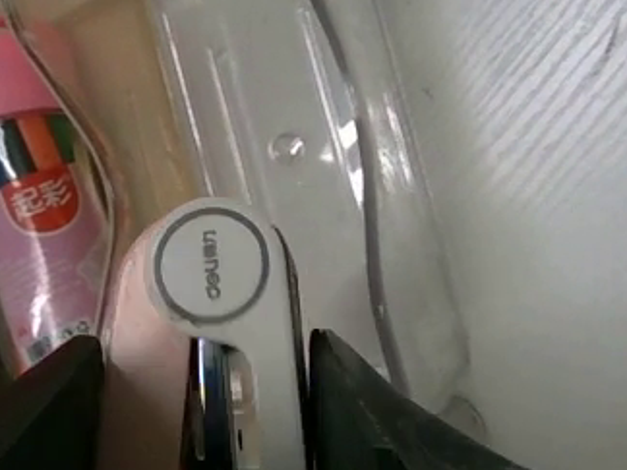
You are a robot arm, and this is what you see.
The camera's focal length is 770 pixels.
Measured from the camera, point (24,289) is 9.1 inches away.
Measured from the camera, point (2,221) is 9.3 inches away.
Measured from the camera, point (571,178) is 7.9 inches away.
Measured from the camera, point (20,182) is 9.3 inches away.
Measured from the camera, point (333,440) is 4.4 inches away.
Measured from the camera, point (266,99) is 9.3 inches away.
